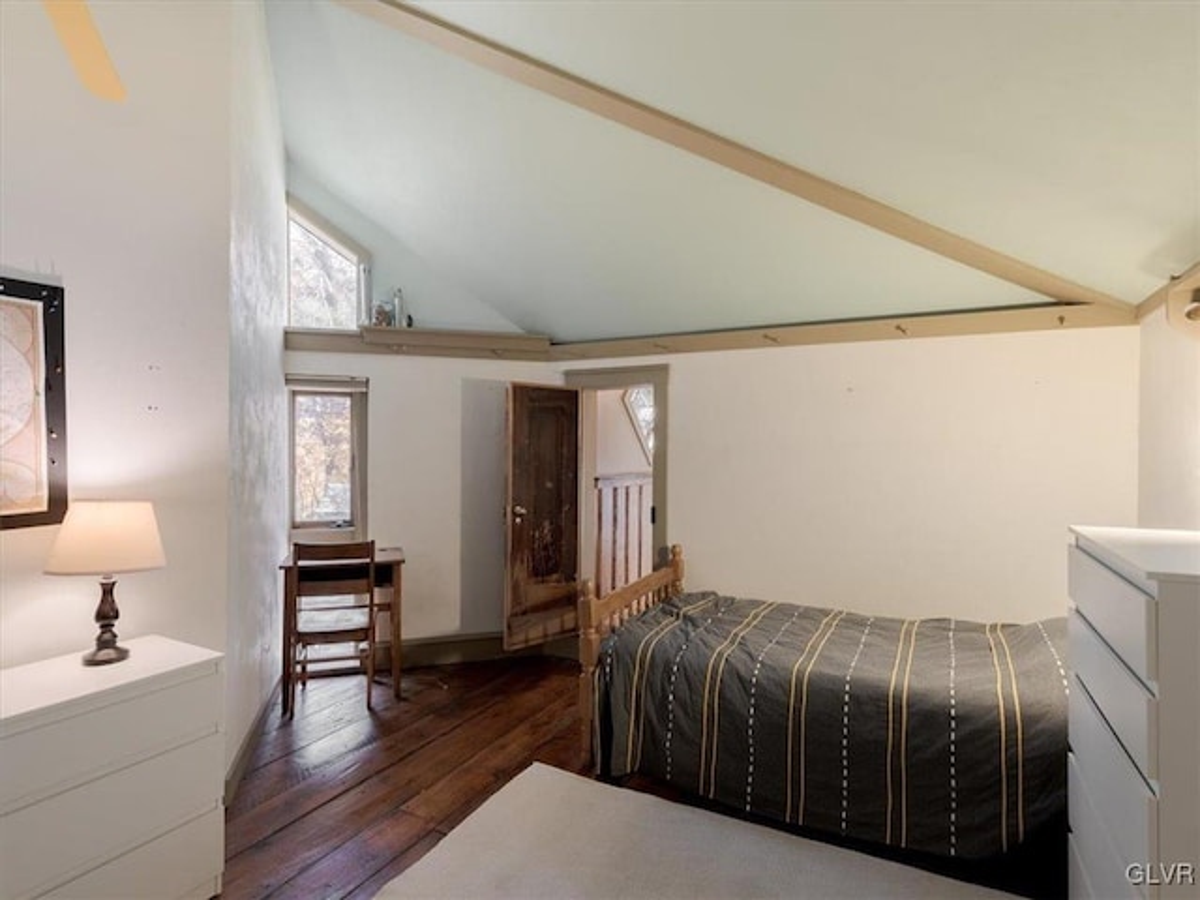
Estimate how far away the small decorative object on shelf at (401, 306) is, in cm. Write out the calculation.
Edge pixels: (401, 288), (401, 328)
Physical span ≈ 29.5 cm
Span in pixels = 328 - 288 = 40 px
Focal length ≈ 580 px
Distance = focal length · physical span / span in pixels = 580 · 29.5 / 40 = 427.8 cm
